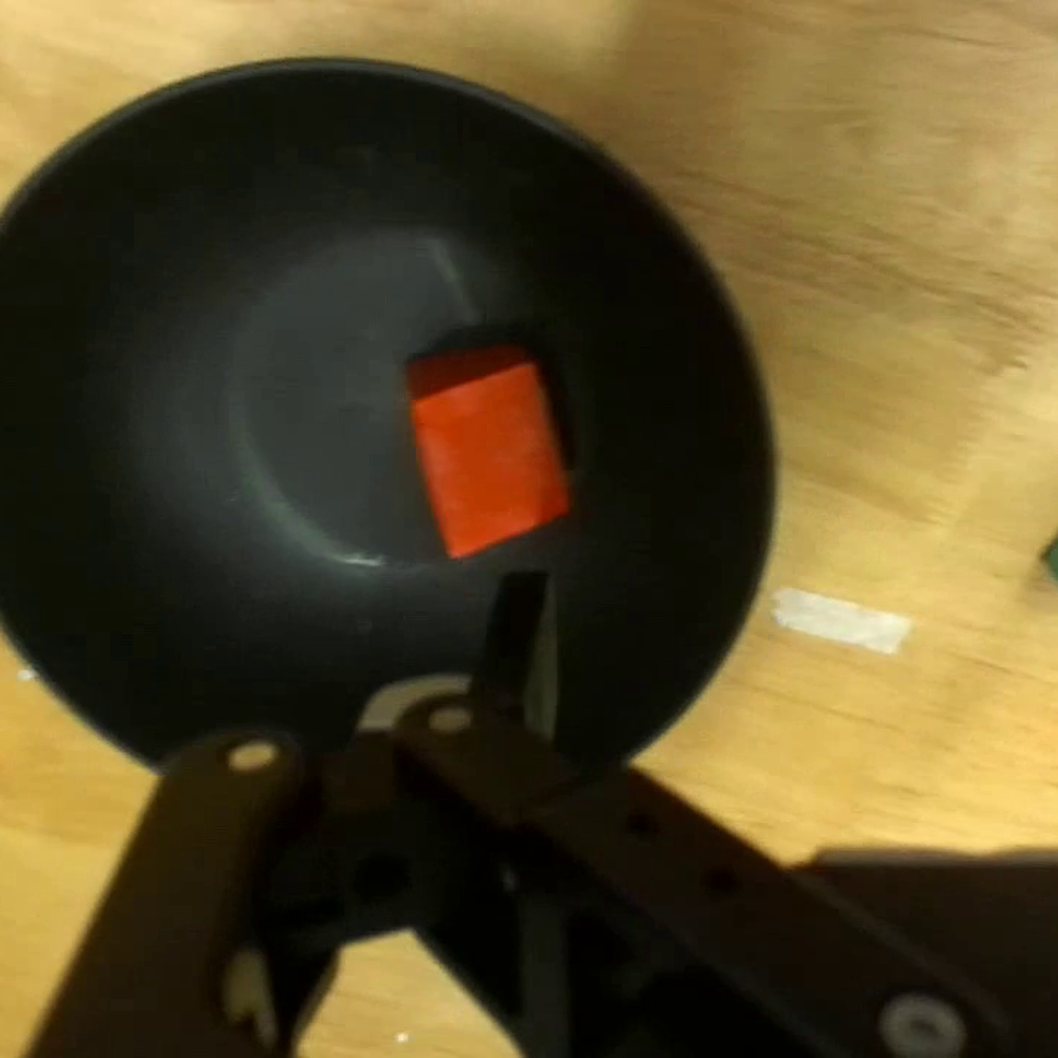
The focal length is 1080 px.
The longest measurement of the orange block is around 4.8 cm.
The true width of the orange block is 3.4 cm.
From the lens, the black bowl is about 25.6 cm away.
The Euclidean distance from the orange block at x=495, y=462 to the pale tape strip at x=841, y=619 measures 11.4 cm.
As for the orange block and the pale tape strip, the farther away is the pale tape strip.
